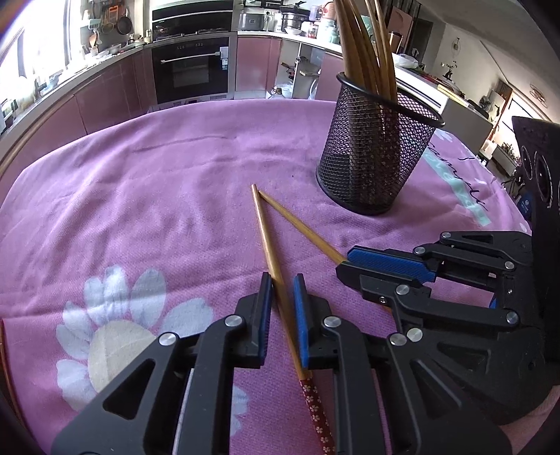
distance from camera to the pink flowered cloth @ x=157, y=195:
154 mm
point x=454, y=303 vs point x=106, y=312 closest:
Point x=454, y=303
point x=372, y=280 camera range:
109 mm
